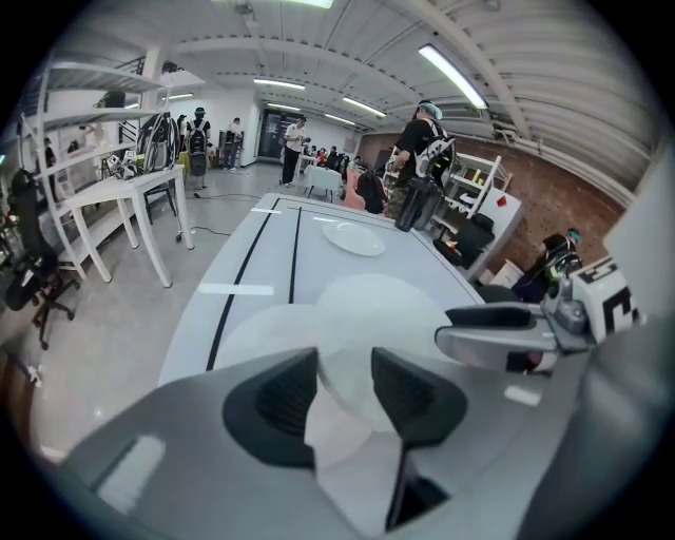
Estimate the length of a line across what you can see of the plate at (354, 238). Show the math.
Real size ≈ 15.3 cm
Edges: (322, 228), (384, 248)
Size in pixels = √((384 − 322)² + (248 − 228)²) = 65 px
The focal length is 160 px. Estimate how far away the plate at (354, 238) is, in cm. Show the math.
Distance from the camera = focal length × real size / size in pixels = 160 × 15.3 / 65 = 37.7 cm
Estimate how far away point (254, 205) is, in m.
2.286
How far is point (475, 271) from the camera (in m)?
2.083
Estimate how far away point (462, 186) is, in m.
2.518
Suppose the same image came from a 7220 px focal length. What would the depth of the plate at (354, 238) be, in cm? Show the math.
Distance from the camera = focal length × real size / size in pixels = 7220 × 15.3 / 65 = 1699.5 cm
